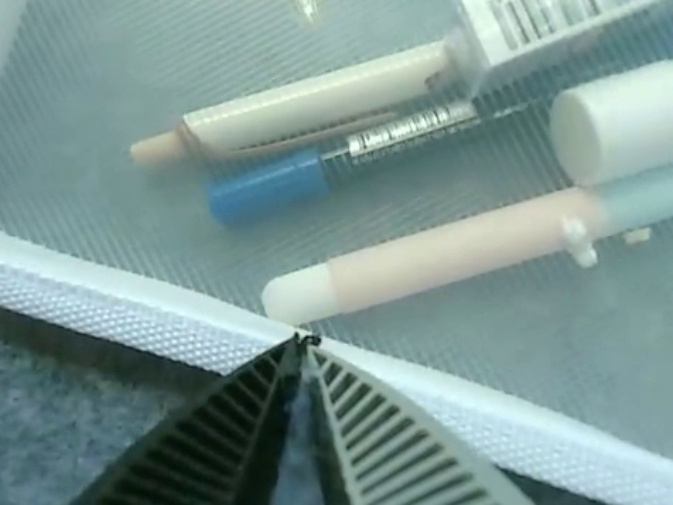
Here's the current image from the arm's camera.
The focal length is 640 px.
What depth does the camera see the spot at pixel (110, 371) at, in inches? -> about 5.7 in
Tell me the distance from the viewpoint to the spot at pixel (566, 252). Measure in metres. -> about 0.153 m
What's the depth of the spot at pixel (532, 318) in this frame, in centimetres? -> about 15.0 cm
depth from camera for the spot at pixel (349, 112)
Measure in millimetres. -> about 157 mm
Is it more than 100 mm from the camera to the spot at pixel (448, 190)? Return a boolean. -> true
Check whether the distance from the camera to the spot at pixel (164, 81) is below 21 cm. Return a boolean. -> true
